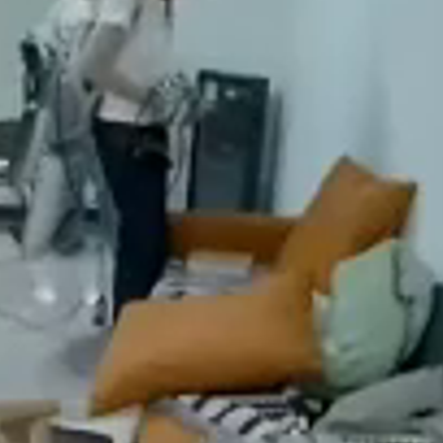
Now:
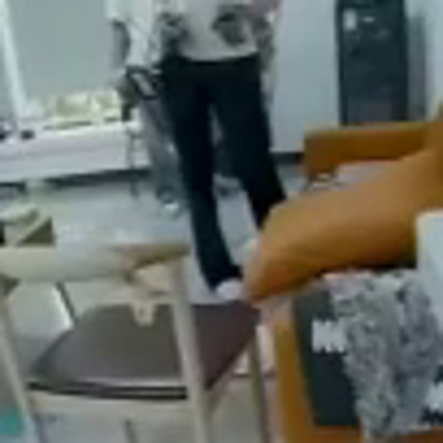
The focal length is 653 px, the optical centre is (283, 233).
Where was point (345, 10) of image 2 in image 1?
[208, 81]
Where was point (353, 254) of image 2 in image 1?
[214, 378]
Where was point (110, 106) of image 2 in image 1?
out of view
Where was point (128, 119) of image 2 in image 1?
out of view
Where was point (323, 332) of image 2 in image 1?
out of view
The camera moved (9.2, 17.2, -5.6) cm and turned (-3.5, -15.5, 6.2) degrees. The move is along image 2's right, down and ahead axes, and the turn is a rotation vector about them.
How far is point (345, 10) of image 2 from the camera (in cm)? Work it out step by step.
In image 1: (208, 81)
Lens distortion: too large to triangulate
Depth ~ 339.8 cm
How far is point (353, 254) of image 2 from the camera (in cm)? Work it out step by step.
In image 1: (214, 378)
Lens distortion: small
Corrected for the turn = (214, 378) rotated by (3.5, 15.5, -6.2) degrees = (405, 335)
Shift in y = 335 - 254 = 81 px
Pixels from centre = 335 - 233 = 102 px
Depth = (focal length * move down - pixels from centre * move ahead) / shift = (653 * 17.2 - 102 * (-5.6)) / 81 = (11231.6 - (-571.2)) / 81 = 11802.8 / 81 = 145.7 cm
